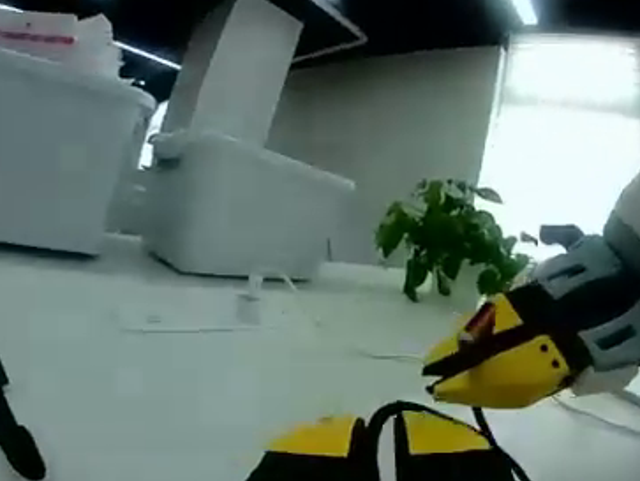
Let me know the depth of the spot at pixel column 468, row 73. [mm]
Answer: 2698 mm
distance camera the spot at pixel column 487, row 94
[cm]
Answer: 255 cm
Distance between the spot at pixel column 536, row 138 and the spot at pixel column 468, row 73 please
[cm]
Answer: 87 cm
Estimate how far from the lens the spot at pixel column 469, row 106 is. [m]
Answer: 2.65 m
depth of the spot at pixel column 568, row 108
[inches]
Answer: 82 in
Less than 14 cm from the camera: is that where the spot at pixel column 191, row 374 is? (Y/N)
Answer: N
